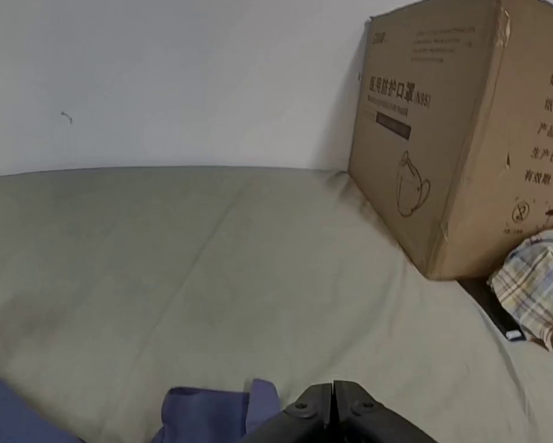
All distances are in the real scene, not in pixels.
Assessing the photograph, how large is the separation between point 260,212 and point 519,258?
1.693 feet

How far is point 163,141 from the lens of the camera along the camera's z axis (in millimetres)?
991

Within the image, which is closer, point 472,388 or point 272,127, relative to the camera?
point 472,388

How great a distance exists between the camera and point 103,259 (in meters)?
0.53

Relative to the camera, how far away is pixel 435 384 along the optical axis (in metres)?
0.32

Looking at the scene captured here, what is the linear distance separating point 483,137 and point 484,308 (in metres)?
0.27

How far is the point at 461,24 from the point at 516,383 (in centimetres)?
54.1

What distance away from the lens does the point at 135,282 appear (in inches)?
18.75

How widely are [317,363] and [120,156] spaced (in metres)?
0.93

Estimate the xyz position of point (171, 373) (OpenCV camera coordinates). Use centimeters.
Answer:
(-12.1, 16.3, 33.4)

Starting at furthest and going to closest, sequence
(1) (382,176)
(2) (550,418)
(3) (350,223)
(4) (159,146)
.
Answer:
1. (4) (159,146)
2. (1) (382,176)
3. (3) (350,223)
4. (2) (550,418)

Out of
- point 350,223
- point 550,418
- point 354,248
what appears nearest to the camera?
point 550,418

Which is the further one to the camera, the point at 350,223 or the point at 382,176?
the point at 382,176

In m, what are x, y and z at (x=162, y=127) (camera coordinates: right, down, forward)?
(-0.358, -0.286, 0.972)

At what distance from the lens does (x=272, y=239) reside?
2.010 feet

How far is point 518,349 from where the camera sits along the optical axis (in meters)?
0.35

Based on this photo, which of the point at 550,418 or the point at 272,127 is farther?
the point at 272,127

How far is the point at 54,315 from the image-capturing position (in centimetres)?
39.6

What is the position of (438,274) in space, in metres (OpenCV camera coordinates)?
(0.277, 0.091, 0.517)

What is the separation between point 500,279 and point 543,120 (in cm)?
27.0

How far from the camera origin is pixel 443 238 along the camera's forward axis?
49.0 cm

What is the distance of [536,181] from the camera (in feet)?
1.42

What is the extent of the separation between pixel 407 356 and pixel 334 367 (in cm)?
9.5
